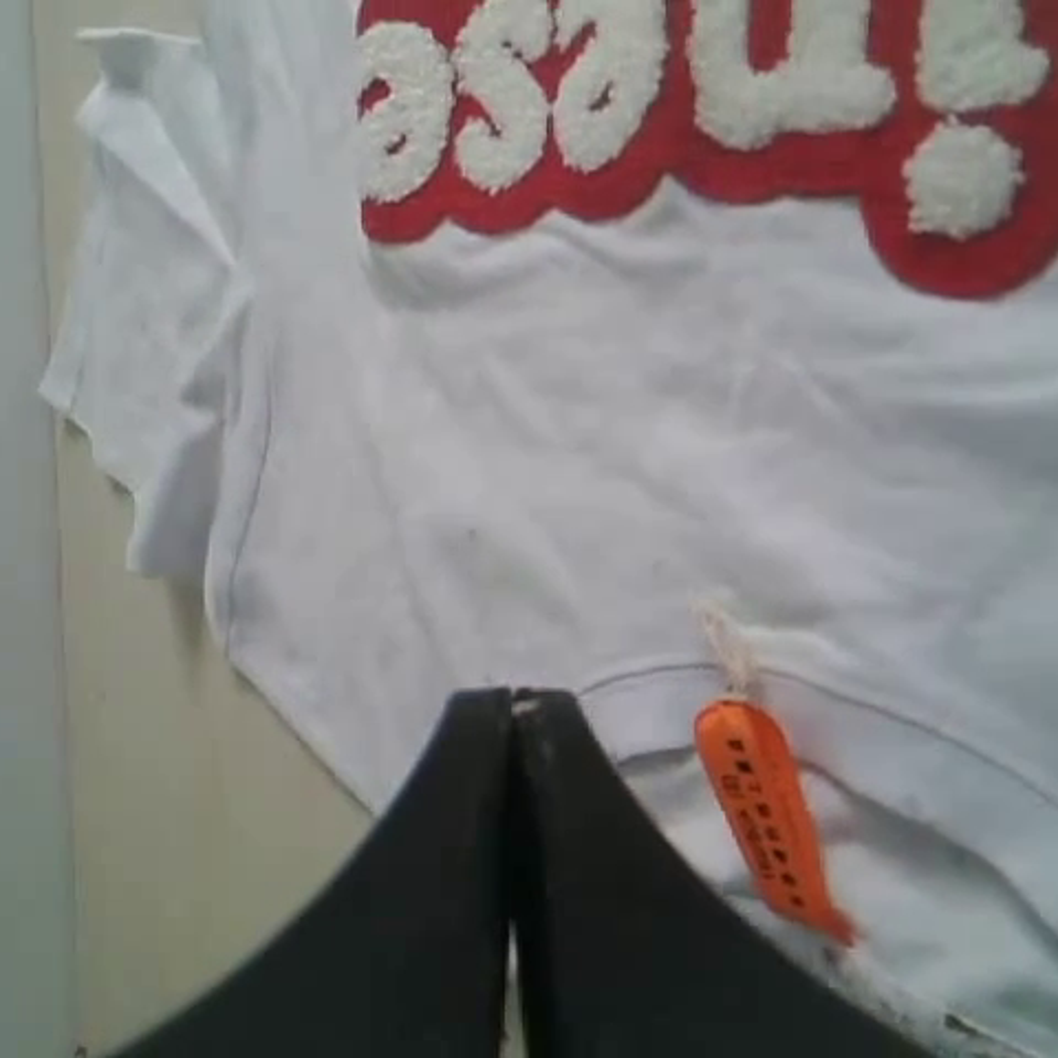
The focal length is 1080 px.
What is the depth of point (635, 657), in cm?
25.8
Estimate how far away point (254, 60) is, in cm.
35.8
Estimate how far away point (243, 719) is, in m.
0.407
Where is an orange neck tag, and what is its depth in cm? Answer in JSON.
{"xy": [770, 816], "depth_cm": 21.7}
